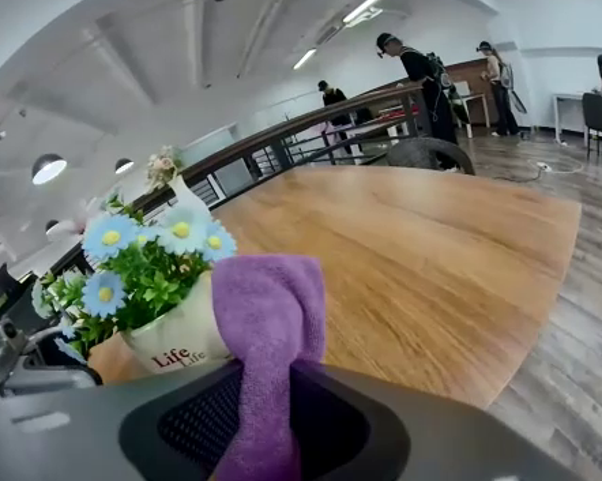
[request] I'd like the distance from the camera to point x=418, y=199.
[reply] I'd estimate 0.331 m.
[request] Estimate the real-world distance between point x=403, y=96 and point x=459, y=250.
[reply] The distance is about 1.622 m.
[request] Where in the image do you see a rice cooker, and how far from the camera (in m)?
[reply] I don't see the rice cooker anywhere in the frame.
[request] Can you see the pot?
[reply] yes
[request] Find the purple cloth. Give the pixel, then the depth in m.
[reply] x=266, y=322, 0.104 m
